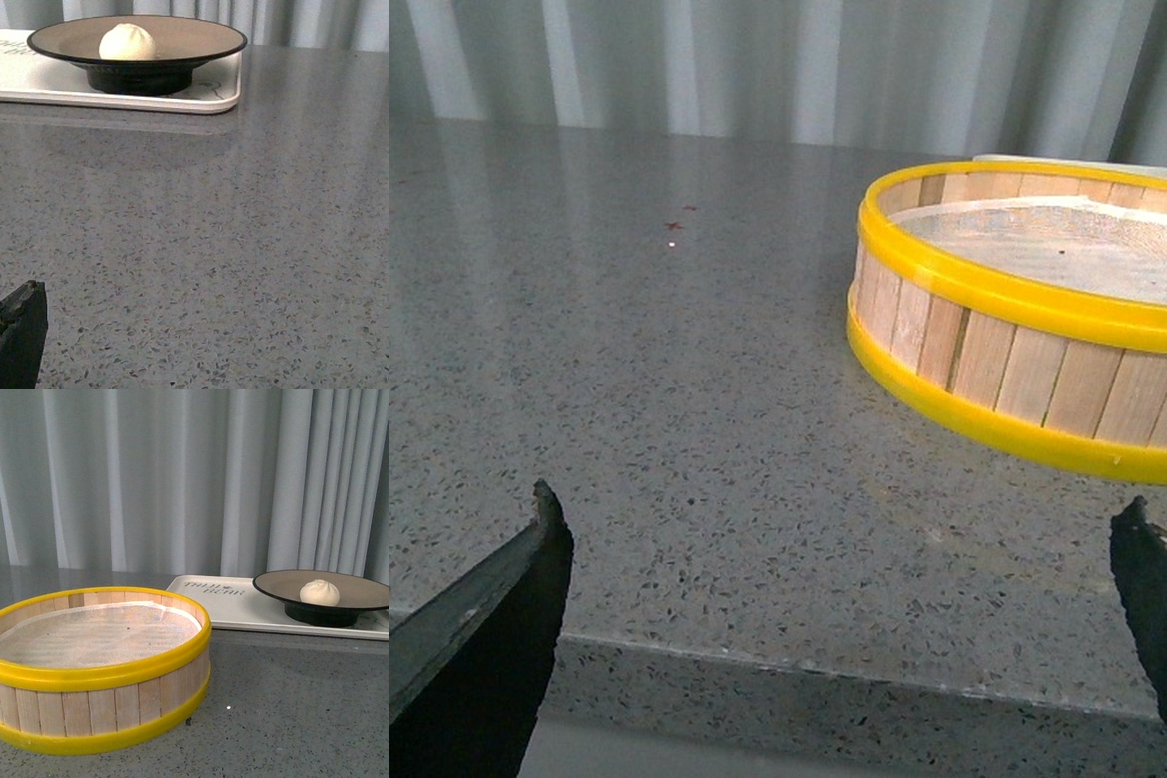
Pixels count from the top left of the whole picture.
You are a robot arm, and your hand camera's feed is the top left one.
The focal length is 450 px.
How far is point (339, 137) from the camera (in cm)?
37.3
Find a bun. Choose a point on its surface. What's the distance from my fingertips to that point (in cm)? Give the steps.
Where the fingertips would meet: at (218, 295), depth ≈ 10.0 cm
Bun: at (125, 39), depth ≈ 43.2 cm
Ahead = object depth - fingertip depth = 43.2 - 10.0 = 33.2 cm
Right of the fingertips ≈ -6.3 cm
Down from the fingertips ≈ -17.2 cm
Total distance = √(ahead² + right² + down²) = √(33.2² + (-6.3)² + (-17.2)²) = 37.9 cm
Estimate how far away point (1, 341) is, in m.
0.080
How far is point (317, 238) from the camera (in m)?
0.248
